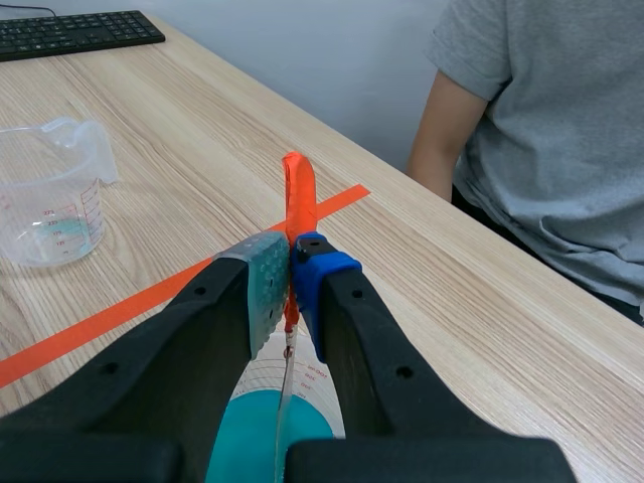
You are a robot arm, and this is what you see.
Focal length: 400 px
Which is nearest the camera out of the orange clip @ 299,196 and the surface at 164,226?

orange clip @ 299,196

From the surface at 599,441, how far is the orange clip @ 299,196? (in millimeters) Number only.

292

How far is the surface at 120,276 from where the picture was taken? (in millimeters) Number only.

323

